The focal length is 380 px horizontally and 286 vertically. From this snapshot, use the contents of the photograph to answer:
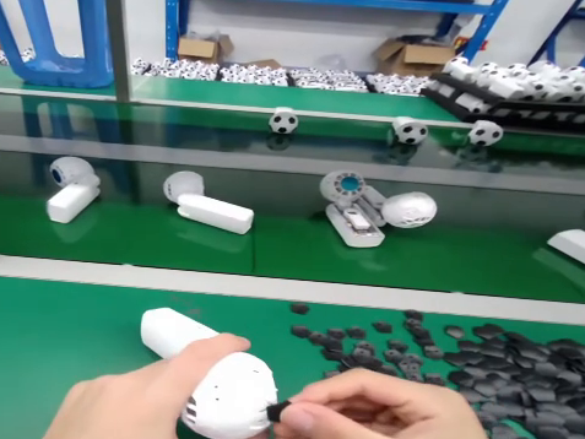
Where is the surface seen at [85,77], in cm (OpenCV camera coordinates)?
(-56.6, -51.8, 101.1)

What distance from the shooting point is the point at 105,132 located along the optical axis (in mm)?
1135

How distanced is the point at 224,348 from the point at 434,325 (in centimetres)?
29.1

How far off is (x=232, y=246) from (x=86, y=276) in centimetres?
21.9

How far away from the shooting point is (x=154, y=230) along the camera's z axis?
21.31 inches

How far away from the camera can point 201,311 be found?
0.368 m

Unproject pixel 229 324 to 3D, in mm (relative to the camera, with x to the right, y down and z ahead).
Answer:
(-64, 141, 368)

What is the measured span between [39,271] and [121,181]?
99.6 cm

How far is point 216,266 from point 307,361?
0.211 meters

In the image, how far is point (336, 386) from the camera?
21.1 centimetres

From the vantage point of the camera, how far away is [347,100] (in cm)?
221.9

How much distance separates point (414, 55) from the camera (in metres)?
2.669

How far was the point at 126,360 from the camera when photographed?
0.297 meters

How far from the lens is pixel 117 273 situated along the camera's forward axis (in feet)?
1.241

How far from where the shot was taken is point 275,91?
2181 millimetres

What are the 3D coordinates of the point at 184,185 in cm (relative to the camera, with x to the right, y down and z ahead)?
(-15.7, -6.5, 53.9)
